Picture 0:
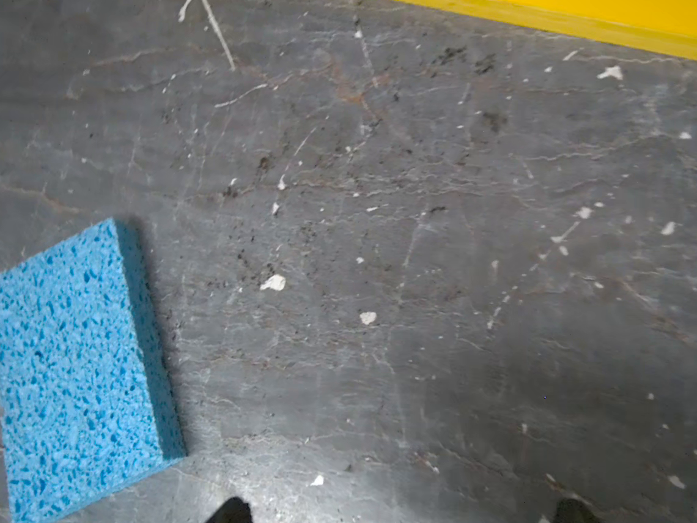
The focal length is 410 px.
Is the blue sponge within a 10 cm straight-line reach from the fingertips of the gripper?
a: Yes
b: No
b: No
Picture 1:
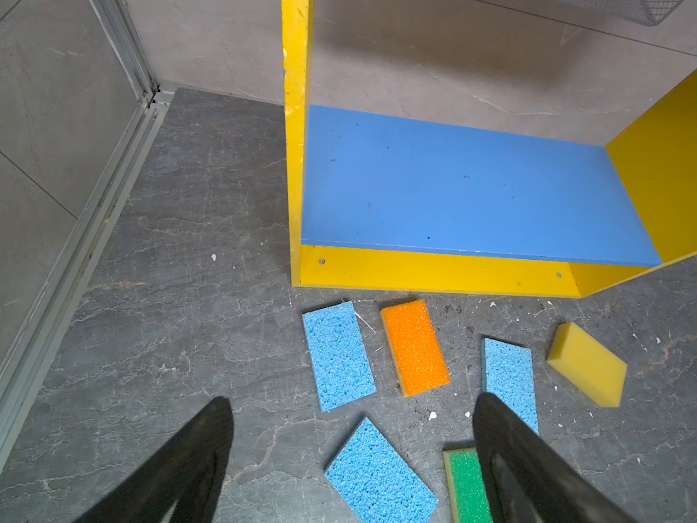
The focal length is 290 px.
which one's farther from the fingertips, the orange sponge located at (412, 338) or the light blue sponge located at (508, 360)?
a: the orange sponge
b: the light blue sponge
b: the light blue sponge
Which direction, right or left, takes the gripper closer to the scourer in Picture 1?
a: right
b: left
a: right
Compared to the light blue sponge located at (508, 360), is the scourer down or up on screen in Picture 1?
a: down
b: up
a: down
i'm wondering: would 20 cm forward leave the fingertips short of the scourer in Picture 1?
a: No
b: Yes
a: No
